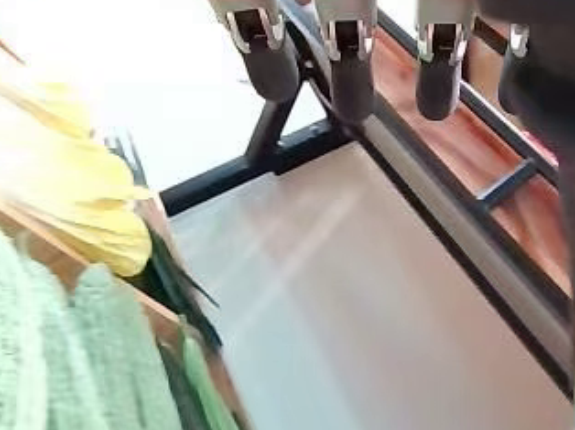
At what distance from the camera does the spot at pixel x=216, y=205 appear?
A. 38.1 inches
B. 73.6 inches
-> A.
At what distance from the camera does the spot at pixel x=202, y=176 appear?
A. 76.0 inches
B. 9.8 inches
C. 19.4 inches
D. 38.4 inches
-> D.
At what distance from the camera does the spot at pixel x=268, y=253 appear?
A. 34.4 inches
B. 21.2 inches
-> A.
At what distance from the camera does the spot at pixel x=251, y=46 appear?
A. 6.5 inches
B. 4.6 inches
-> A.
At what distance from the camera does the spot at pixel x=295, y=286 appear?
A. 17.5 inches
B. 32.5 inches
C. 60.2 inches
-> B.
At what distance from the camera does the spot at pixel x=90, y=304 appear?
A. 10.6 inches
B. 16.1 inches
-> B.
